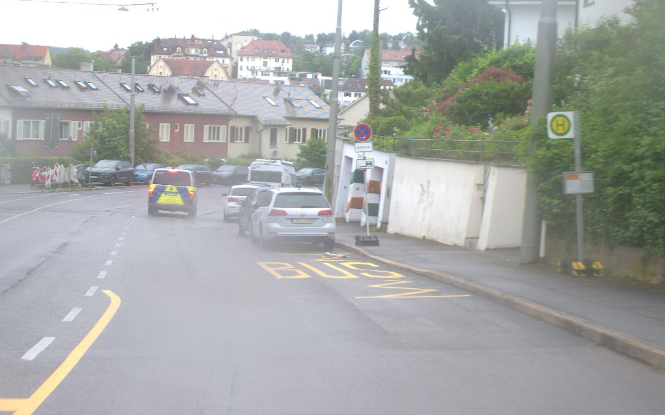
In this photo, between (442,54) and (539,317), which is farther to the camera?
(442,54)

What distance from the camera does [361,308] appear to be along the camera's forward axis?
15.2 meters

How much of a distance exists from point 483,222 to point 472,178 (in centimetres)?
137

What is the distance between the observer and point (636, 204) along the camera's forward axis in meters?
17.3

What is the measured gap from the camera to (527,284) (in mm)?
16858

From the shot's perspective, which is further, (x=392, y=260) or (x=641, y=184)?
(x=392, y=260)

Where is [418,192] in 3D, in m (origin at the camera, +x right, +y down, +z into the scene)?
(2.45, -0.31, 33.06)

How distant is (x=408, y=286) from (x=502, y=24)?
46.5 metres

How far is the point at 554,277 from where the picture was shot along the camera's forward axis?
18.3 meters

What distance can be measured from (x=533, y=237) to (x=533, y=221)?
33cm

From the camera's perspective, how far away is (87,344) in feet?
38.4

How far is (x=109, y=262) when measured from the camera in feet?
75.6

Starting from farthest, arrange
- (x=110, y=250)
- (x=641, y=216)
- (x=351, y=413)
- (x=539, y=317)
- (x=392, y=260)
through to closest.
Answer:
(x=110, y=250) > (x=392, y=260) > (x=641, y=216) > (x=539, y=317) > (x=351, y=413)

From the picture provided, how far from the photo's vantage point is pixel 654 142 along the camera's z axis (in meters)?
16.6

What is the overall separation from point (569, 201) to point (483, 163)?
6811mm

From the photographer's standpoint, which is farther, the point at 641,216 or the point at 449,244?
the point at 449,244

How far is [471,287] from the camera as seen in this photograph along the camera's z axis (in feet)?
56.5

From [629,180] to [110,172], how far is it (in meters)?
58.1

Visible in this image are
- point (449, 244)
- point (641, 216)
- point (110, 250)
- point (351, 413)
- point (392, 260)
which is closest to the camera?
point (351, 413)

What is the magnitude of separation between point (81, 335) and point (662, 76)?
30.7ft

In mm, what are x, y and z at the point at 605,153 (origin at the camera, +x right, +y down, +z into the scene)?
(4270, -779, 18433)

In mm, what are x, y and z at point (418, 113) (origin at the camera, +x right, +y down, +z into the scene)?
(3336, -3405, 45041)

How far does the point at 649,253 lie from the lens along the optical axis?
17084 millimetres
